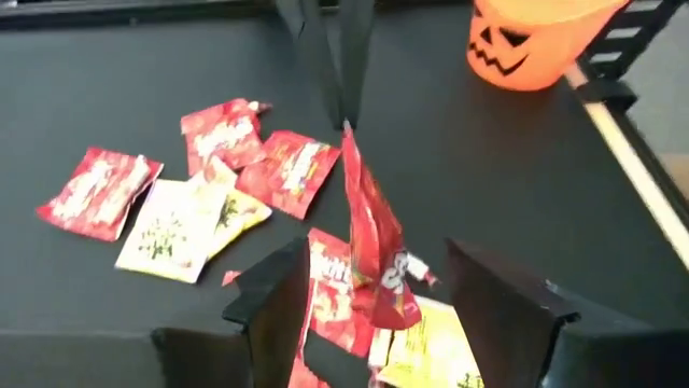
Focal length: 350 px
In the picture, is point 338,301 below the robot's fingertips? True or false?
True.
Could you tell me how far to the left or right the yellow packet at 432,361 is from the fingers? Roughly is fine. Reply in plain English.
0.05m right, approximately.
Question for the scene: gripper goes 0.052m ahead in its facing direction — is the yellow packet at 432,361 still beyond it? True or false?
true
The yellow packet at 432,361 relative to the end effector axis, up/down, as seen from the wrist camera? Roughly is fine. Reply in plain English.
Jog 0.13m down.
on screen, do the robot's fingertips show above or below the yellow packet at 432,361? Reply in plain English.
The robot's fingertips appear above the yellow packet at 432,361 in the photo.
